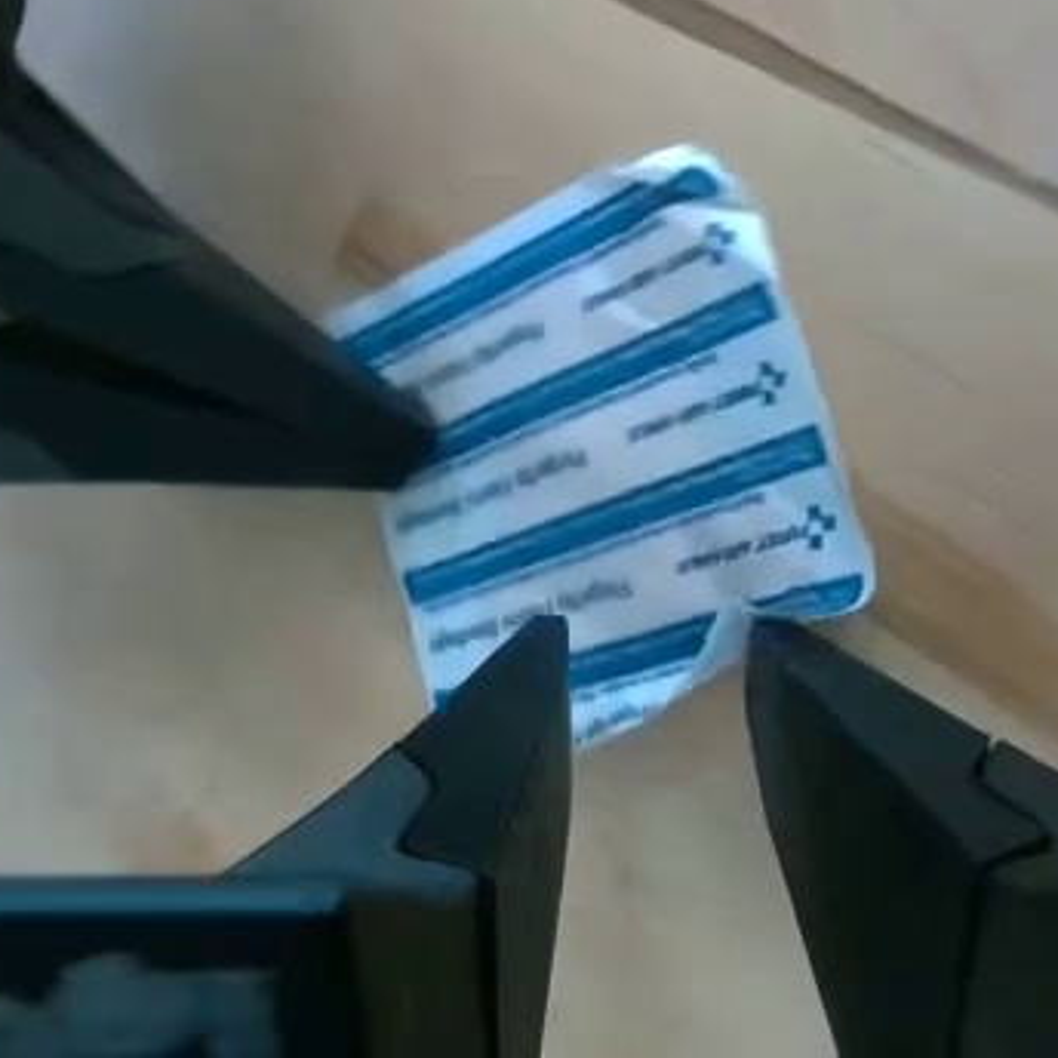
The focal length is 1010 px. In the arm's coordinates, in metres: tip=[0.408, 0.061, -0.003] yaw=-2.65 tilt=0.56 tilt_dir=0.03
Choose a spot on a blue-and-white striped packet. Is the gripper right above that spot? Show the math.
Blue-and-white striped packet: at (595, 447)
Where the gripper would land: (702, 666)
Error right in the picture ≈ -0.014 m
Error up in the picture ≈ 0.023 m
Picture right, in the arm's axes = (cos(yaw), sin(yaw)) = (cos(-2.65), sin(-2.65)) = (-0.882, -0.472)
Picture up, in the arm's axes = (-sin(yaw), cos(yaw)) = (0.472, -0.882)
Move = error right · picture right + error up · picture up = -0.014 · (-0.882, -0.472) + 0.023 · (0.472, -0.882) = (0.023, -0.014) m
Target = tip + move = (0.408, 0.061) + (0.023, -0.014) = (0.431, 0.047) m
Length of the move = √(0.023² + (-0.014)²) = 0.027 m
Lined up (within 0.02 m)? 0.027 ≥ 0.02, so no
